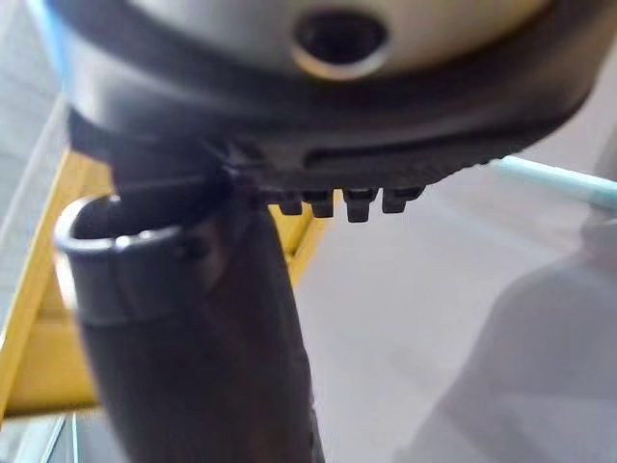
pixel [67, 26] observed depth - 3.6 centimeters
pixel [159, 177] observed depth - 4.8 centimeters
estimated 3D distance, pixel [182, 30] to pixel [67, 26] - 1.5 centimeters
